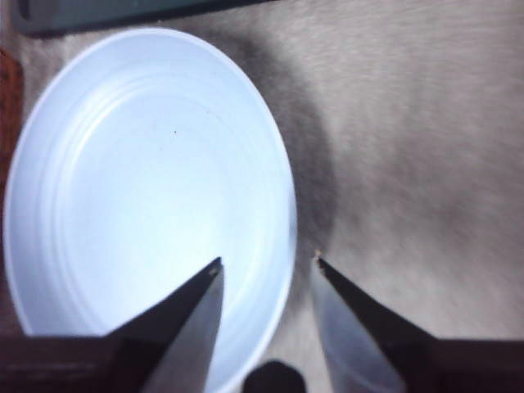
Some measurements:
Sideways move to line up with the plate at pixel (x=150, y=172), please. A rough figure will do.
left by 7 centimetres
